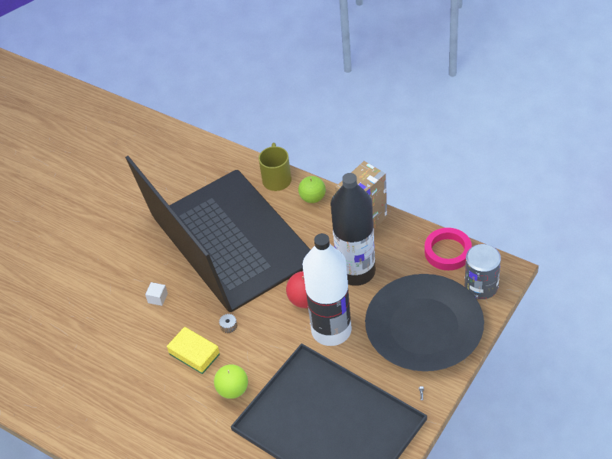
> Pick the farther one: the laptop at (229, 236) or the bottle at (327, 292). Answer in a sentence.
Of the pair the laptop at (229, 236) and the bottle at (327, 292), the one farther out is the laptop.
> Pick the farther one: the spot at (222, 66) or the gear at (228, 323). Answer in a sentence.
Of the pair the spot at (222, 66) and the gear at (228, 323), the one farther out is the spot at (222, 66).
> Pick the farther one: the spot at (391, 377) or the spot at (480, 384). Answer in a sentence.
Of the pair the spot at (391, 377) and the spot at (480, 384), the one farther out is the spot at (480, 384).
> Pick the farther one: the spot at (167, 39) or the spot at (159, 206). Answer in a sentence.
Of the pair the spot at (167, 39) and the spot at (159, 206), the one farther out is the spot at (167, 39).
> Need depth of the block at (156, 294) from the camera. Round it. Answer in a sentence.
The estimated depth of the block at (156, 294) from the camera is 2.5 m.
